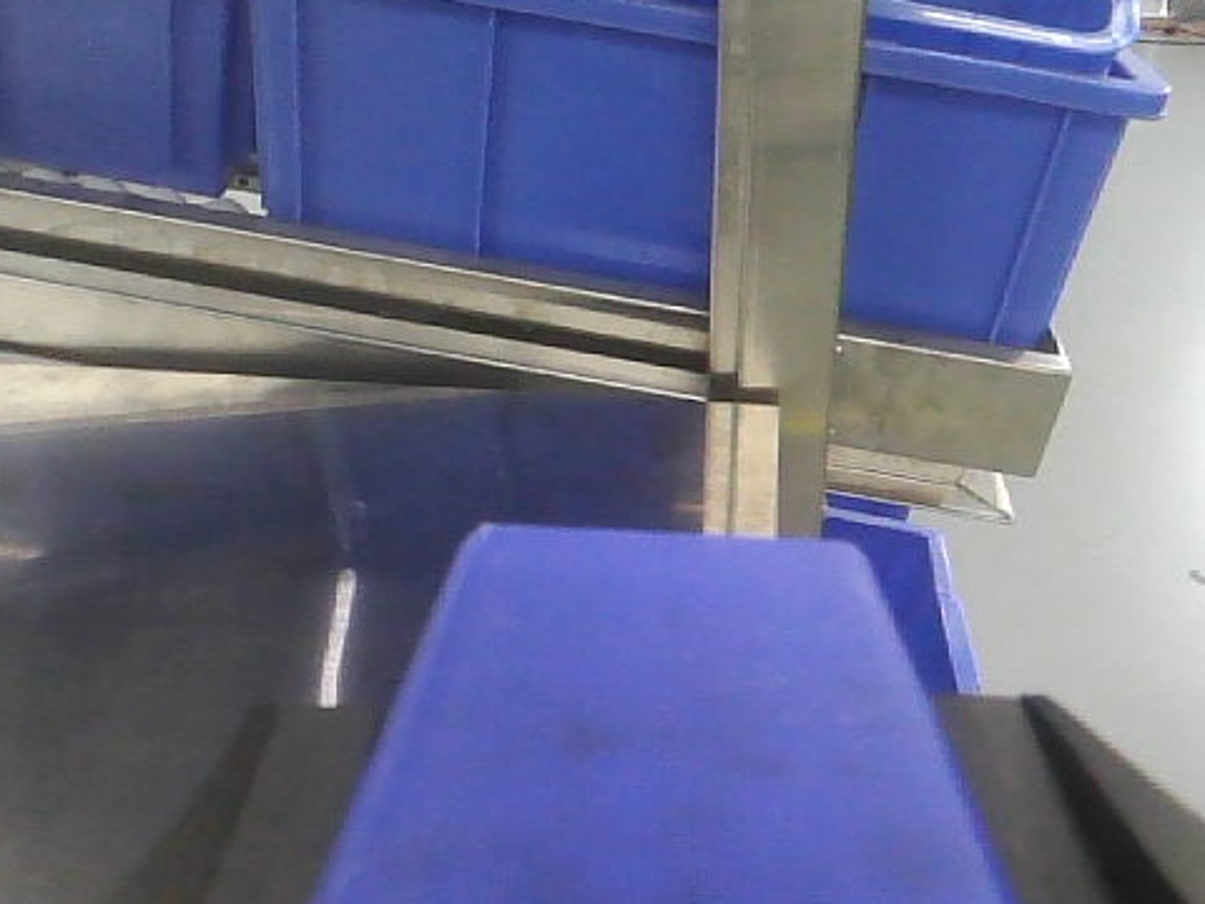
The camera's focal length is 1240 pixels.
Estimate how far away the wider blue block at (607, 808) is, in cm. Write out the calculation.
True span ≈ 3.9 cm
Edge pixels: (355, 808), (970, 808)
Span in pixels = 970 - 355 = 615 px
Depth = focal length × true span / span in pixels = 1240 × 3.9 / 615 = 7.9 cm
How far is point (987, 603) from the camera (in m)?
1.650
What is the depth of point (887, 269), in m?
0.666
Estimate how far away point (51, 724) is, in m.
0.418
